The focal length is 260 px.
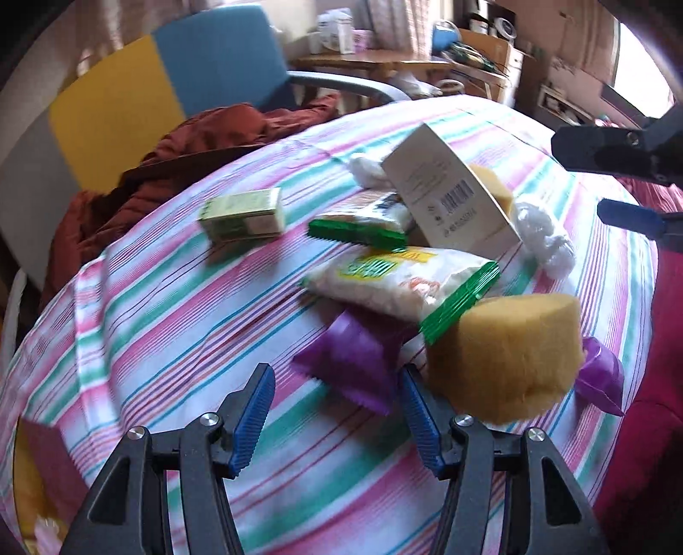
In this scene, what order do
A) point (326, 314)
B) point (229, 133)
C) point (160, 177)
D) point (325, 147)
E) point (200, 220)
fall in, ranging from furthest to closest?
point (229, 133), point (160, 177), point (325, 147), point (200, 220), point (326, 314)

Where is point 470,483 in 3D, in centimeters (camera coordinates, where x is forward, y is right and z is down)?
(4.7, 3.3, 4.6)

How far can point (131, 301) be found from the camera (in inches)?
7.45

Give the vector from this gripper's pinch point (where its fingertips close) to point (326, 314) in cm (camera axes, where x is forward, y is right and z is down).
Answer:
(4.1, -0.6, -2.5)

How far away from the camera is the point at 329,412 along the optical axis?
13.7cm

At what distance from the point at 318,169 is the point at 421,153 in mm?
141

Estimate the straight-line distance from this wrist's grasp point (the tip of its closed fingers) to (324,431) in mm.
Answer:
39

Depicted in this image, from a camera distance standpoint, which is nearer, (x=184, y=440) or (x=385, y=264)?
(x=184, y=440)

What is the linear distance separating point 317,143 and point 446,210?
0.231m

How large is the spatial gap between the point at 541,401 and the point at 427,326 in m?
0.055

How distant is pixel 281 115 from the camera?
454 mm

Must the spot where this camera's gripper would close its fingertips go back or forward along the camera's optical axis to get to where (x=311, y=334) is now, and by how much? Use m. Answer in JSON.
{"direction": "forward", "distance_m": 0.033}

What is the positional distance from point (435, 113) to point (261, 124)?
30.8cm

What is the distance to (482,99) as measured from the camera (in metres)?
0.425

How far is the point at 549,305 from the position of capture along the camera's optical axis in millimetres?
76

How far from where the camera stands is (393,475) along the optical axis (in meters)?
0.115

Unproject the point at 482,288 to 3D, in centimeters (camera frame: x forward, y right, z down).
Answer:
(10.1, 6.3, -0.4)

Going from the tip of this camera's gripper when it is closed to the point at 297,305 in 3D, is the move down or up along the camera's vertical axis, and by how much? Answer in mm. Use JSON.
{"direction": "up", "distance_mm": 30}

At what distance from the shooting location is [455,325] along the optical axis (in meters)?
0.094

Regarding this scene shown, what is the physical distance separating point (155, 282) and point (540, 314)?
26.8 centimetres

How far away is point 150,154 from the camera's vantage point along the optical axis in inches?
12.51

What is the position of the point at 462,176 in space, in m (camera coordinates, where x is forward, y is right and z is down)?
(0.130, 0.075, -0.072)

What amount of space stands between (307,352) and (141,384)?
5.37 inches

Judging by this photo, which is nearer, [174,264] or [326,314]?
[326,314]

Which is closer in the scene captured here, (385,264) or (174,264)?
(385,264)

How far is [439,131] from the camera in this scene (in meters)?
0.307

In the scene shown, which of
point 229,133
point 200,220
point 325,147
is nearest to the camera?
point 200,220
